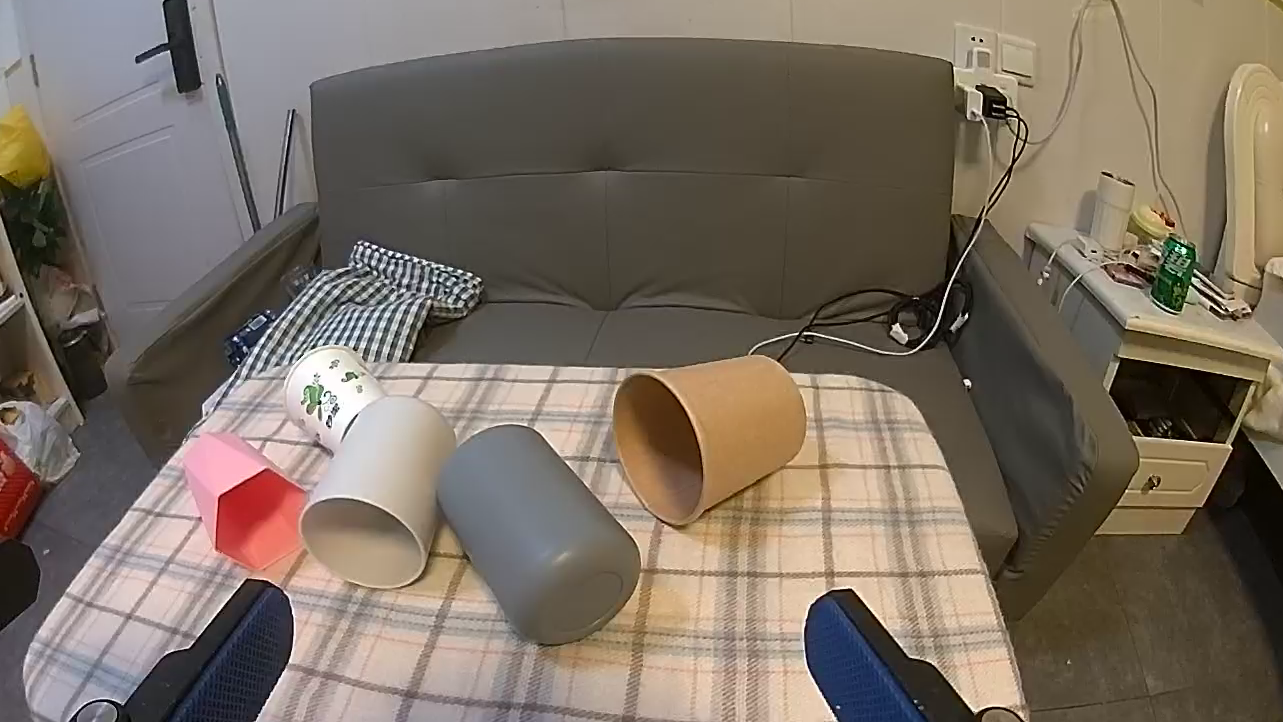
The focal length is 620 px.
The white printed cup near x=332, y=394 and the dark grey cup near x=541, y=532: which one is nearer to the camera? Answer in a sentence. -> It's the dark grey cup.
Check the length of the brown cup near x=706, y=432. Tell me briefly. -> Around 11.6 cm long.
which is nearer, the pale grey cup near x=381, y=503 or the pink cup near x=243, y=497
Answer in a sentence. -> The nearer one is the pale grey cup.
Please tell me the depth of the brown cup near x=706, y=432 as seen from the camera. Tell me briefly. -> Looks like 30.3 cm.
